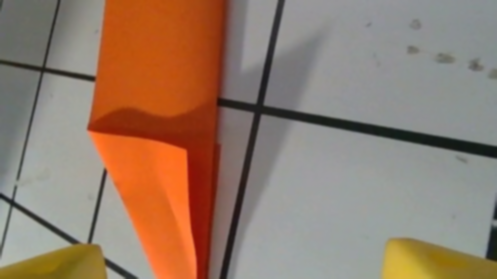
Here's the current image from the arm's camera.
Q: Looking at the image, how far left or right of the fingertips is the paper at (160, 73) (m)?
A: left by 0.041 meters
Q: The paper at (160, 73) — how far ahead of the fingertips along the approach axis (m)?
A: 0.156 meters
